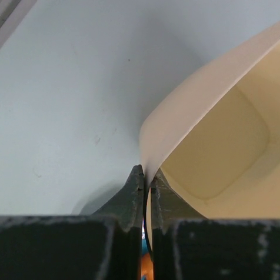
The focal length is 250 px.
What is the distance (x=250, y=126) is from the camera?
34.6 centimetres

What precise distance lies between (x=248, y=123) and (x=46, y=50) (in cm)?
29.6

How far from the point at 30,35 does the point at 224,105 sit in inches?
11.01

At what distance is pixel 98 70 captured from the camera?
1.209 ft

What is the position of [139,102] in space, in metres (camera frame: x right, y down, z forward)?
(-0.001, -0.057, 0.386)

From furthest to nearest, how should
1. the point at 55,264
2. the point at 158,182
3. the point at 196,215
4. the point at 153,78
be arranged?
the point at 153,78 → the point at 158,182 → the point at 196,215 → the point at 55,264

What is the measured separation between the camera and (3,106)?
13.44 inches

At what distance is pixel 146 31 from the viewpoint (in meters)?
0.383

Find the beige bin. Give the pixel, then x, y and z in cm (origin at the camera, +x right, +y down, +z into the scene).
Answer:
[265, 116], at (17.0, -3.2, 33.4)

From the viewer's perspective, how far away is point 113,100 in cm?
37.7

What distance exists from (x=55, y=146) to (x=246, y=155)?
269 mm

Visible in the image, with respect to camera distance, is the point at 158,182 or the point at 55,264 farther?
the point at 158,182

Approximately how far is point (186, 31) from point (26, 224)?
1.371 feet

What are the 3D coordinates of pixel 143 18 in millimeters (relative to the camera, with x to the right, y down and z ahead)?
(6, -183, 381)

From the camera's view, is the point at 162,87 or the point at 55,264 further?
the point at 162,87

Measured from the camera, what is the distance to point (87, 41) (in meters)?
0.362

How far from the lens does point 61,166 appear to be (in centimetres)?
36.4

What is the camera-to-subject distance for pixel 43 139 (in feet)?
1.169
